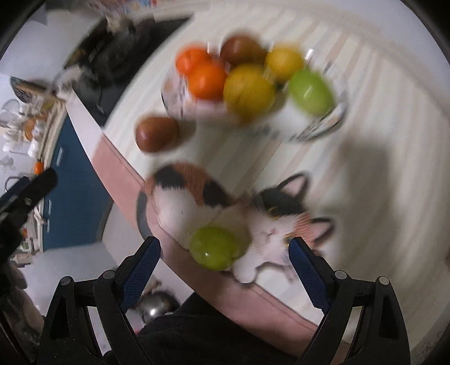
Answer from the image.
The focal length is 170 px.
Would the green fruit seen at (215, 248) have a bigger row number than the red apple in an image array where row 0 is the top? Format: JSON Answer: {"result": "yes"}
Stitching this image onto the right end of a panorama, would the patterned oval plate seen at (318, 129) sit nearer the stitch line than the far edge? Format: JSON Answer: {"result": "no"}
